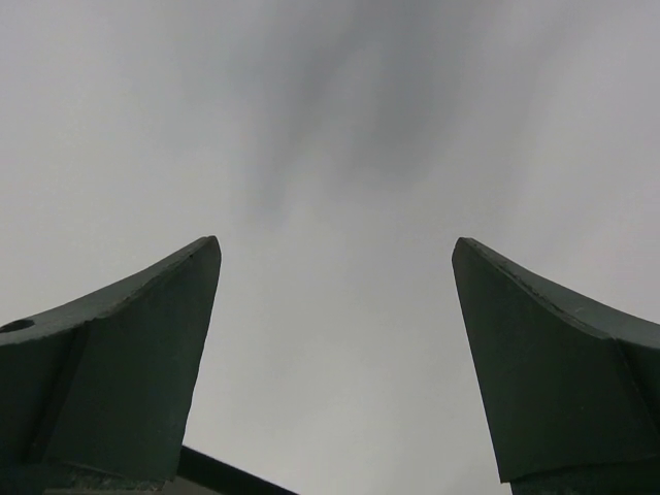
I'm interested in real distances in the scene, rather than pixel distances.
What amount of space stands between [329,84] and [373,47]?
0.098 feet

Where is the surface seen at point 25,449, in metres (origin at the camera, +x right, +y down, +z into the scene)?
(-0.046, 0.029, 0.060)

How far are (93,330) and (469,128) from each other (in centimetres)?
21.0

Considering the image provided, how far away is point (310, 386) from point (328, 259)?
0.297ft

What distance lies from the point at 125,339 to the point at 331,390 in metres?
0.21

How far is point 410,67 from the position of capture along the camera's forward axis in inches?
8.45

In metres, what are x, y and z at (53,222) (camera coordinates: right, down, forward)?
(-0.165, -0.020, 0.238)

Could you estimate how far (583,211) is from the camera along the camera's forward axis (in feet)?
0.77

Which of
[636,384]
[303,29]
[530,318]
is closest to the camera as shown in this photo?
[636,384]

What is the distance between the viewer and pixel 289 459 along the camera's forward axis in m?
0.29

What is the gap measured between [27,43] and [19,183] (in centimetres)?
7.6

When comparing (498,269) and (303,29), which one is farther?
(303,29)

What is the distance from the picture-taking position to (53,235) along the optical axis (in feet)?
0.79

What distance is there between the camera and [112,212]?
23.7 centimetres

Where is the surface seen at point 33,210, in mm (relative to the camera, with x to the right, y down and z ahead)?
(-175, -26, 236)

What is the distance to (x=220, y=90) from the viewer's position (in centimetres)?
21.7

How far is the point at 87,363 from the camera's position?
0.235 feet

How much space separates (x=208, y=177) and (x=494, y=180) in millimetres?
165

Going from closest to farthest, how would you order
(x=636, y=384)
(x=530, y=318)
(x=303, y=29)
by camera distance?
1. (x=636, y=384)
2. (x=530, y=318)
3. (x=303, y=29)

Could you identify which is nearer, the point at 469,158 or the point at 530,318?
the point at 530,318

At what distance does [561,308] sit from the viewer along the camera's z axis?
0.08 metres

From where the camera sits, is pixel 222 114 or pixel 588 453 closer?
pixel 588 453

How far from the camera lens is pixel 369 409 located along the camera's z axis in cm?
27.9
